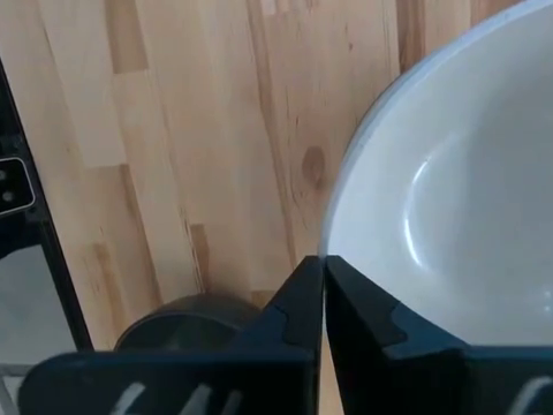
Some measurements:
- Length of the straight line joining point x=477, y=308 and point x=205, y=180? Measure in cm. No need to be exact. Say it as you would aloud.
- twenty centimetres
- Is point x=477, y=308 nearer to the point the photo was taken from than point x=121, y=143? Write 1 for yes and 0 for no.
- 1
- How far away from the viewer does point x=448, y=340 sit? Measure in cm. No need to be exact. Say it as you would aloud.
- six centimetres
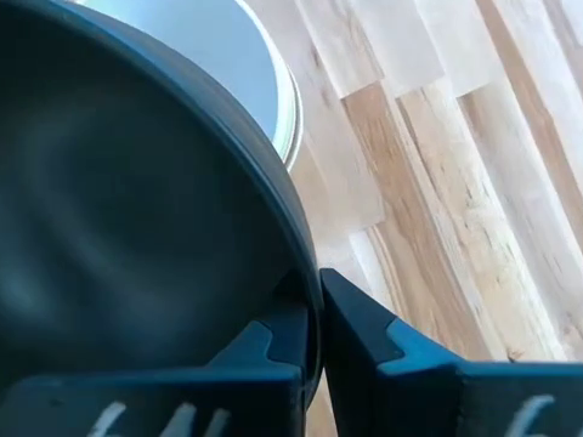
- Length of the straight line joining point x=137, y=103 and point x=57, y=238? Measure in cm. No need to be exact. Say it as you would aloud.
- six centimetres
- Is point x=137, y=103 nearer to the point the photo was taken from than point x=473, y=71? Write 1 for yes and 0 for no.
- 1
- How far away from the viewer does point x=278, y=115 sit? Measure in cm. No need to be exact. Say it as you would aloud.
- twenty-one centimetres
